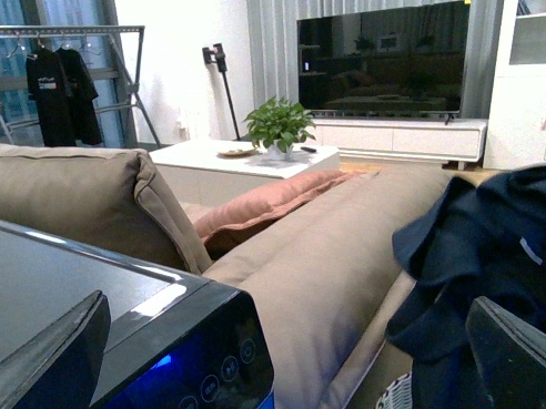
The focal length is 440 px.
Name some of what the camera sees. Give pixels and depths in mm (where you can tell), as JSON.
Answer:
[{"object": "beige sofa", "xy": [320, 276], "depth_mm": 655}, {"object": "dark navy clothes", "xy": [486, 276]}]

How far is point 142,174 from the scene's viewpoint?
0.682 m

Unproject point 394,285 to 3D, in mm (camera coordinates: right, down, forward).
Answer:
(209, 141, 774)

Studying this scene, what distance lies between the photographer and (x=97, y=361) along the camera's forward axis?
9.0 centimetres

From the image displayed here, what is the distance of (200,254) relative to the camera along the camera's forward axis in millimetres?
839

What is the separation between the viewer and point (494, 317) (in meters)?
0.093

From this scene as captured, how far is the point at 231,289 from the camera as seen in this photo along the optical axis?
33.7cm

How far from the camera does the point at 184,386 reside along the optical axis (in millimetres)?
275

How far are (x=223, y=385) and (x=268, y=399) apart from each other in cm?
6.5

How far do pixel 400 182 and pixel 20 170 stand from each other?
825mm

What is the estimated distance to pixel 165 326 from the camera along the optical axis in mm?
292

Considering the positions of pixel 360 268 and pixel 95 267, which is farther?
pixel 360 268

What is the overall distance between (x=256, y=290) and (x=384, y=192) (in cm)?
51.5

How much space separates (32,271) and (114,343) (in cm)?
17.9

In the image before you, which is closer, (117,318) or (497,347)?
(497,347)

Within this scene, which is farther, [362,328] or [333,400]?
[362,328]

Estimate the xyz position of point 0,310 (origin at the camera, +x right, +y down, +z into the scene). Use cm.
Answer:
(-21.7, 8.5, 33.3)

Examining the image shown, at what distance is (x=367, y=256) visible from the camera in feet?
2.459
